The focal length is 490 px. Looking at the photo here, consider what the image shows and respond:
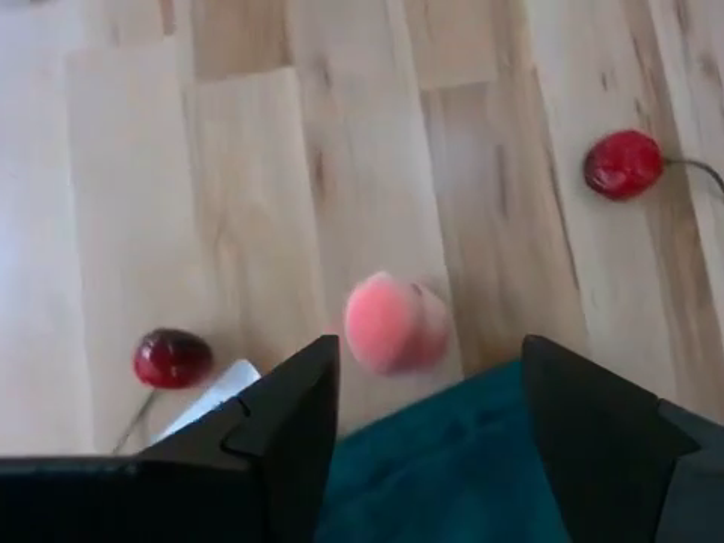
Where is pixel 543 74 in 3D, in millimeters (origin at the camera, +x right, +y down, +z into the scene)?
(66, -72, 174)

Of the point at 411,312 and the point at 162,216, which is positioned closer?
the point at 411,312

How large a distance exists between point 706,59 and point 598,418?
16.2cm

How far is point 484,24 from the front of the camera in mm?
178

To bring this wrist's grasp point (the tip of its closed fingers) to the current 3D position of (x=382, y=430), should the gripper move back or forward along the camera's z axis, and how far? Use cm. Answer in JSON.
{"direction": "forward", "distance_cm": 5.3}

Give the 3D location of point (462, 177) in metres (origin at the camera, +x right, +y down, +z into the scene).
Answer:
(0.036, -0.034, 0.174)

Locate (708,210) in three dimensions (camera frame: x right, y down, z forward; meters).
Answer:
(0.120, -0.021, 0.161)

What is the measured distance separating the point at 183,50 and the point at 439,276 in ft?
0.432

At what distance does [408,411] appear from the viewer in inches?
6.39

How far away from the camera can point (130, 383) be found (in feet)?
0.598

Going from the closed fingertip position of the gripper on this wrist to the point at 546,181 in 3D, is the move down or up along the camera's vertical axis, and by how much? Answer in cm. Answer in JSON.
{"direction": "up", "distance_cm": 5.2}

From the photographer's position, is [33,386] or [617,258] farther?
[33,386]

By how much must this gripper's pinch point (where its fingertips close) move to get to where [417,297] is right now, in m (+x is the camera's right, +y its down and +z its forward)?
(-0.001, -0.012, 0.041)

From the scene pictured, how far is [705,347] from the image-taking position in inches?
6.17

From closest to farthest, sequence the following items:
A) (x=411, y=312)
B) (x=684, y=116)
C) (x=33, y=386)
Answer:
(x=411, y=312) → (x=684, y=116) → (x=33, y=386)

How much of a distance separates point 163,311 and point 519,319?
0.128 metres

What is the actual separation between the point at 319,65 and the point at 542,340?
0.136m

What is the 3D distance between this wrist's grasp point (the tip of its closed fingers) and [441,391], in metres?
0.058

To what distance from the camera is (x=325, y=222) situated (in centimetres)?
17.9

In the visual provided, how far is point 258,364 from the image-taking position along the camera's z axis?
177 millimetres

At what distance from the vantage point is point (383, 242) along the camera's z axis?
175 millimetres

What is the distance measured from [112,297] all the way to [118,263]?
1.3 centimetres

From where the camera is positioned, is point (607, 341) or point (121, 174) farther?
point (121, 174)

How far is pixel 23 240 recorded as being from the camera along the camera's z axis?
19.4 cm

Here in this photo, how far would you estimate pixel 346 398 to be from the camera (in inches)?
6.73

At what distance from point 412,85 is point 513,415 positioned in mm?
122

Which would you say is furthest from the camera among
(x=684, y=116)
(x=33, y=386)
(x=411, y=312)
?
(x=33, y=386)
